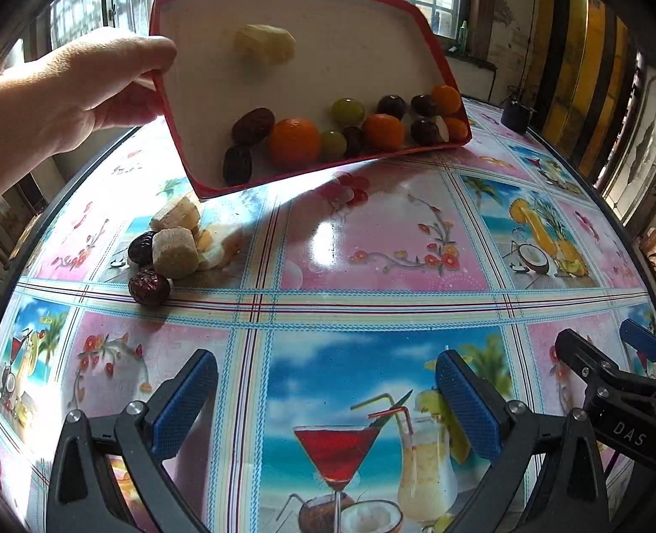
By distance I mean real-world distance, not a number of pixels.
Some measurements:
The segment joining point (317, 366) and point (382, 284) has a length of 5.6 centimeters.
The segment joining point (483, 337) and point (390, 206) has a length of 10.7 centimeters.
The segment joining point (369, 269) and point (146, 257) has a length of 14.3 centimeters.
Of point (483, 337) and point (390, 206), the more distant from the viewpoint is point (390, 206).
